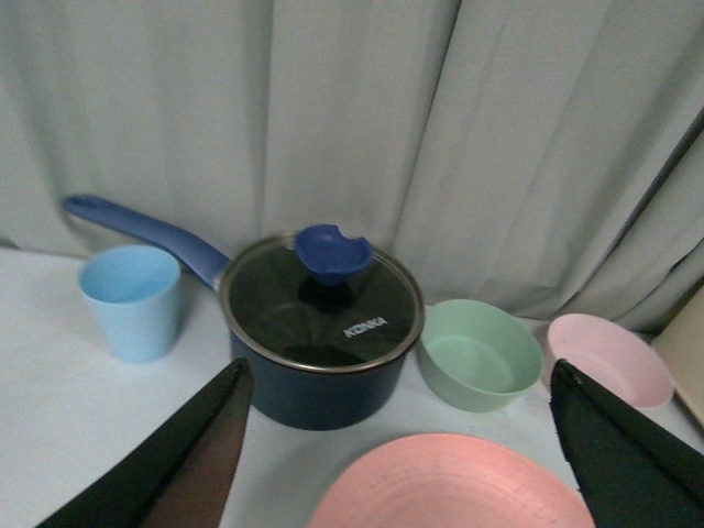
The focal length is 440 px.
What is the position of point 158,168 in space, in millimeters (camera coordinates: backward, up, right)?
(-375, 87, -165)

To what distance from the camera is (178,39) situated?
30.5cm

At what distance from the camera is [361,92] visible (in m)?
0.32

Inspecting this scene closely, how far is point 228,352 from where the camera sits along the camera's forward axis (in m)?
0.41

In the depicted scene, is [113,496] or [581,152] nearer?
[113,496]

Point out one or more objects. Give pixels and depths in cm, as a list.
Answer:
- pink plate (451, 488): 32.8 cm

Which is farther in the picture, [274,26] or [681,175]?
[681,175]

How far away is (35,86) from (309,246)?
25.0 centimetres

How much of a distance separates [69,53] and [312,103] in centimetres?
18.2

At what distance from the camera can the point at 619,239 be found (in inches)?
17.33

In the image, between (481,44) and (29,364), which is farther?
(29,364)

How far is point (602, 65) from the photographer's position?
0.32 metres

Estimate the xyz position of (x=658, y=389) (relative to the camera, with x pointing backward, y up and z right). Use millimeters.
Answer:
(-418, -115, 295)

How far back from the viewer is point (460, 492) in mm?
328

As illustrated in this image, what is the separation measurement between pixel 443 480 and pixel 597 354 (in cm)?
25.3

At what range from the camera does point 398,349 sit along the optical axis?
0.33 meters

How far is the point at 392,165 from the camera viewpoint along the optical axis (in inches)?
14.35

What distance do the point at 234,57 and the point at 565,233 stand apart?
0.34 metres
